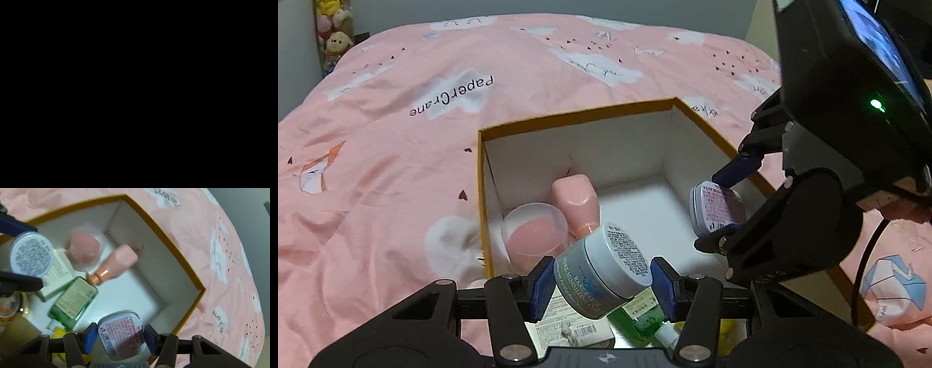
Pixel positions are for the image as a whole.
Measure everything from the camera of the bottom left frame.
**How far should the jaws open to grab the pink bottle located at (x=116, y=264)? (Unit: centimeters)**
The pink bottle located at (x=116, y=264) measures 3.8 centimeters across.

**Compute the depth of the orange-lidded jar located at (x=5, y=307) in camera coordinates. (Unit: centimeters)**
The distance from the camera to the orange-lidded jar located at (x=5, y=307) is 15.7 centimeters.

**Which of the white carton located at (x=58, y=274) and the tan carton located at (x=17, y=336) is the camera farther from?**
When the white carton located at (x=58, y=274) and the tan carton located at (x=17, y=336) are compared by camera distance, the farther is the white carton.

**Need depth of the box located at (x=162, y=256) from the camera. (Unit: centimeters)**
The box located at (x=162, y=256) appears at a camera distance of 23.4 centimeters.

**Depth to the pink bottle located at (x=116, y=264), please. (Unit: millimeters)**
The estimated depth of the pink bottle located at (x=116, y=264) from the camera is 247 millimeters.

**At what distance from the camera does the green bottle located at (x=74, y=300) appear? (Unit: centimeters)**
Measured from the camera, the green bottle located at (x=74, y=300) is 20.8 centimeters away.

